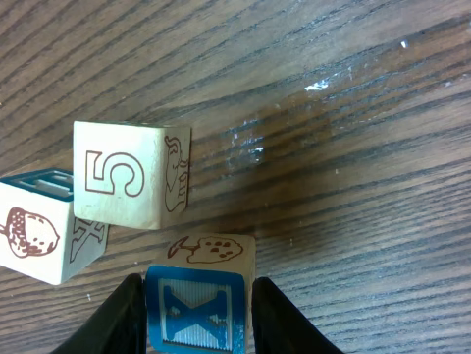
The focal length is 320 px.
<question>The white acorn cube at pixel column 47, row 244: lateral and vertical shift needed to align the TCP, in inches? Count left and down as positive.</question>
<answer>+2.1, -0.3</answer>
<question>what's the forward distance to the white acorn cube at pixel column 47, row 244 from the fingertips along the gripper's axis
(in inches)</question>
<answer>0.5</answer>
